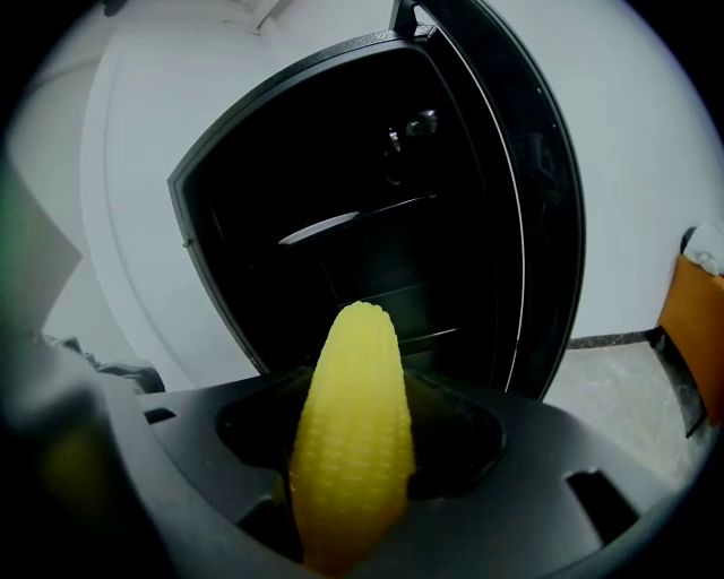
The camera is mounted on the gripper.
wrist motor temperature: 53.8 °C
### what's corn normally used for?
eating, as food

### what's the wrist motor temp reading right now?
The wrist motor is at 53.8 °C.

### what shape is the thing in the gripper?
long, tapered to a rounded tip

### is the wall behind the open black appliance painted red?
no, it's white

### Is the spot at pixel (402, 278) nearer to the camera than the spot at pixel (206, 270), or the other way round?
spot at pixel (206, 270)

